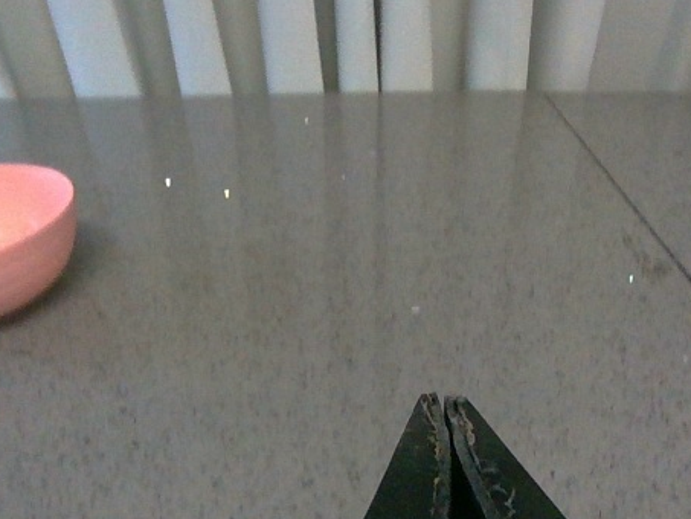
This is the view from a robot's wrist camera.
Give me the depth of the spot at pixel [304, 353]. Close to 31.4 cm.
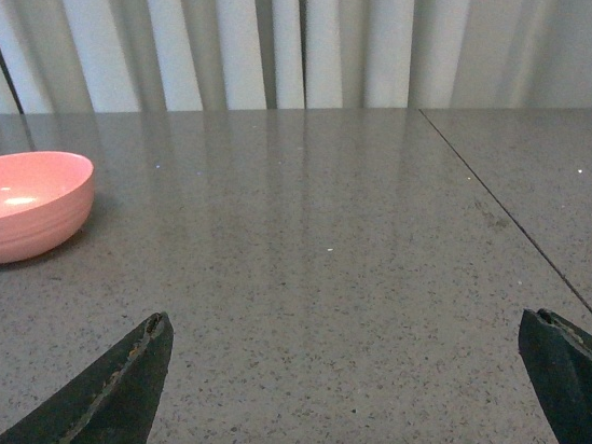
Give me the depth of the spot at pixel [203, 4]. Close to 65.1 cm.
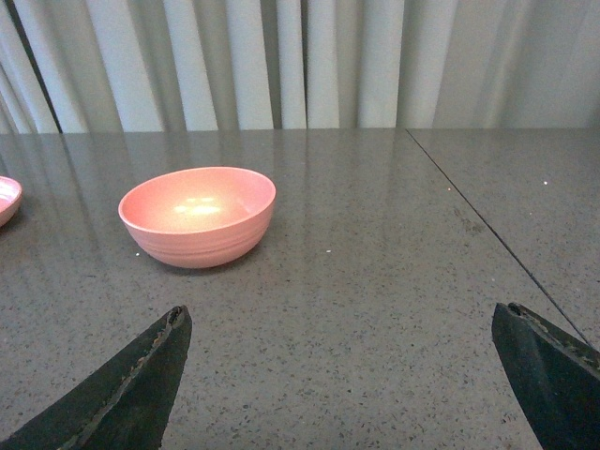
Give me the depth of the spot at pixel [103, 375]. Close to 7.1 cm.
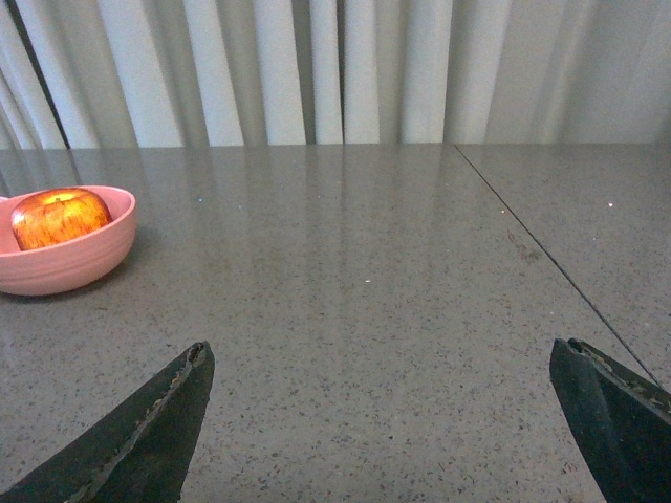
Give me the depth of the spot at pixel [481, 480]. Close to 19.9 cm.
